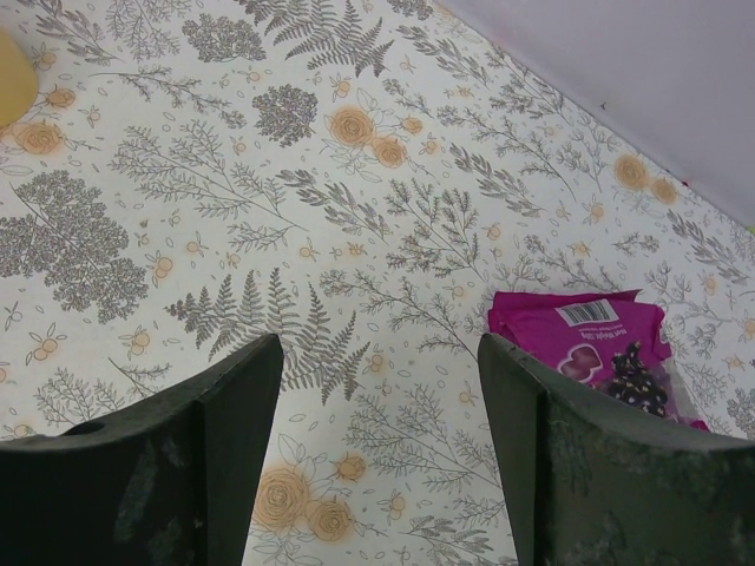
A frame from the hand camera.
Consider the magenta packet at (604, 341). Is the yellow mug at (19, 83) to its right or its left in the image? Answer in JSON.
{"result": "left"}
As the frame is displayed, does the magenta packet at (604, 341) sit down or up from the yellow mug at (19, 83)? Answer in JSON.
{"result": "down"}
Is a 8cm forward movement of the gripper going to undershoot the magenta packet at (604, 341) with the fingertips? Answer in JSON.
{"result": true}
